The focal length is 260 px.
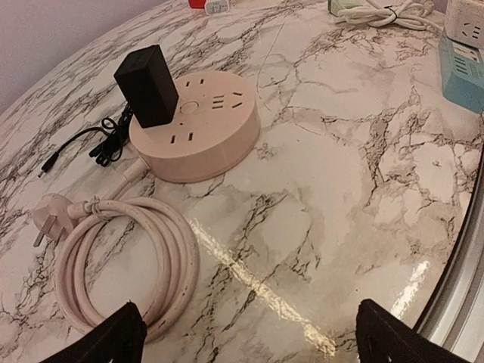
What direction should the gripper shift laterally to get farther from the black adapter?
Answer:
right
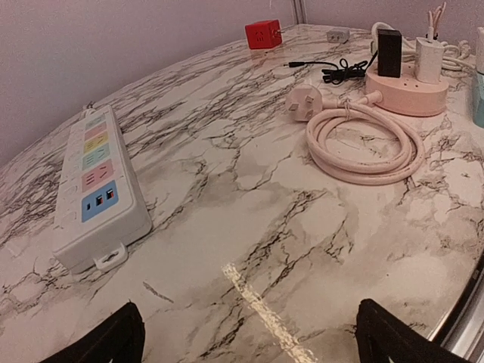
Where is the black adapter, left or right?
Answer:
right
